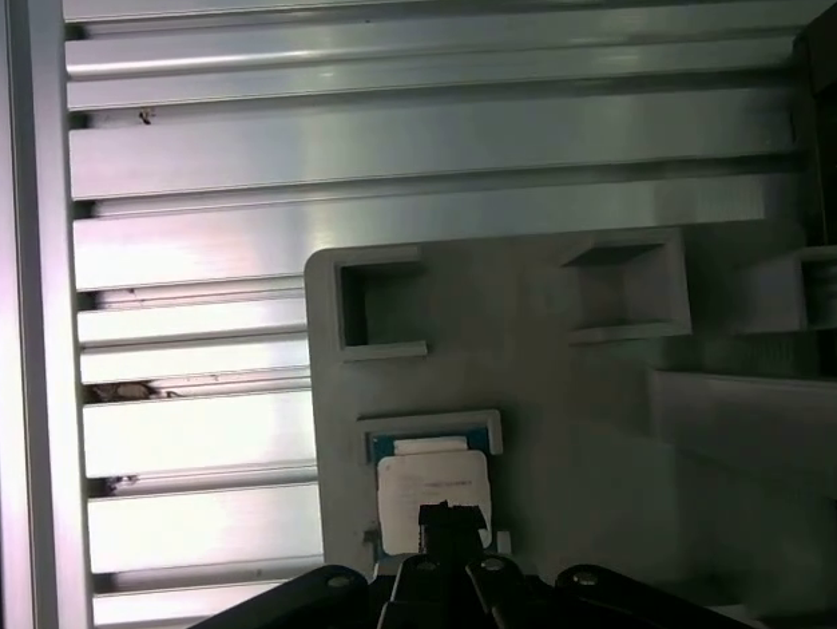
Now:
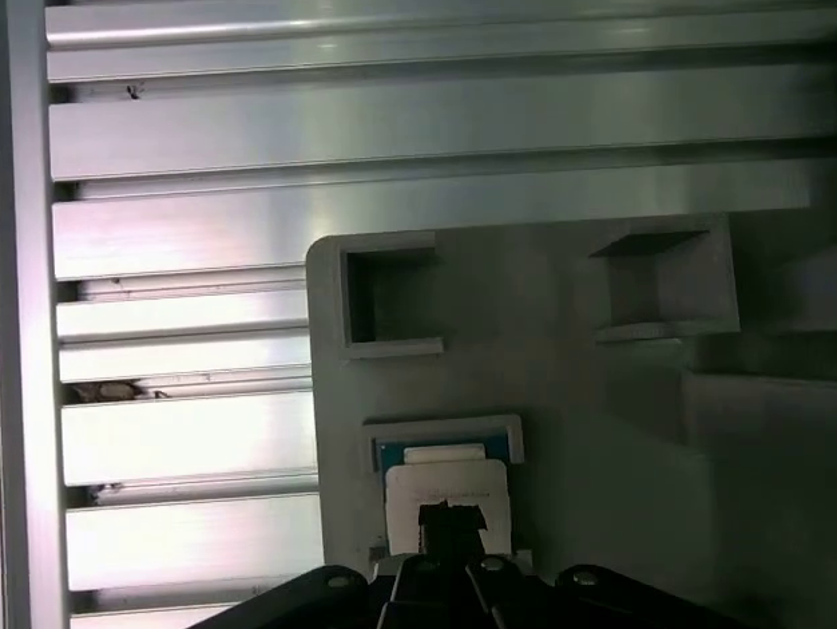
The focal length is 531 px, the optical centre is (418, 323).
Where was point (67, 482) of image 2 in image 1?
[88, 474]
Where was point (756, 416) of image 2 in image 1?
[707, 410]
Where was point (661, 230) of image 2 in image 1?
[621, 244]
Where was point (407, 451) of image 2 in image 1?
[396, 444]
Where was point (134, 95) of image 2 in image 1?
[146, 121]
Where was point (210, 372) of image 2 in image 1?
[218, 373]
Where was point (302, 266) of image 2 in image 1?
[301, 277]
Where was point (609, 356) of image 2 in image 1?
[580, 356]
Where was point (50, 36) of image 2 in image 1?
[69, 68]
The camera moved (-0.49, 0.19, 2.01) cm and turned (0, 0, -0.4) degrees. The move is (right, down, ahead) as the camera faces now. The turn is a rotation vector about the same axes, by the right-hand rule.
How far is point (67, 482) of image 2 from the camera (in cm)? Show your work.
Match in image 1: (88, 474)
Lens distortion: small
Without the rotation = (88, 474) rotated by (0, 0, 0.4) degrees = (87, 472)
Shift in x = 87 - 67 = 20 px
Pixels from centre = 87 - 418 = -331 px
Depth = (focal length * move right - pixels from centre * move ahead) / shift = (531 * (-0.49) - (-331) * 2.01) / 20 = (-260.19 - (-665.31)) / 20 = 405.12 / 20 = 20.3 cm
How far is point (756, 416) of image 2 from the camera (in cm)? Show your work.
Match in image 1: (707, 410)
Lens distortion: small
Without the rotation = (707, 410) rotated by (0, 0, 0.4) degrees = (706, 412)
Shift in x = 706 - 756 = -50 px
Pixels from centre = 706 - 418 = 288 px
Depth = (focal length * move right - pixels from centre * move ahead) / shift = (531 * (-0.49) - 288 * 2.01) / (-50) = (-260.19 - 578.88) / (-50) = -839.07 / (-50) = 16.8 cm
